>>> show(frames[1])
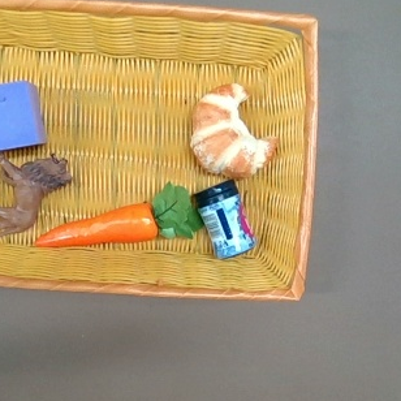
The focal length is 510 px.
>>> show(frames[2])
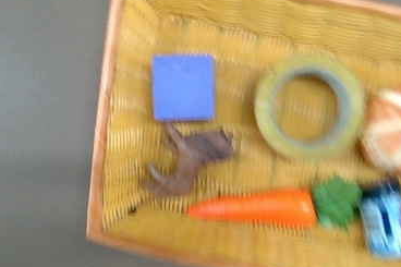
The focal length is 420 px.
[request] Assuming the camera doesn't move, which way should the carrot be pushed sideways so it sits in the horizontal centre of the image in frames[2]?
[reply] left
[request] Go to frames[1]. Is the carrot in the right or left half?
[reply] left
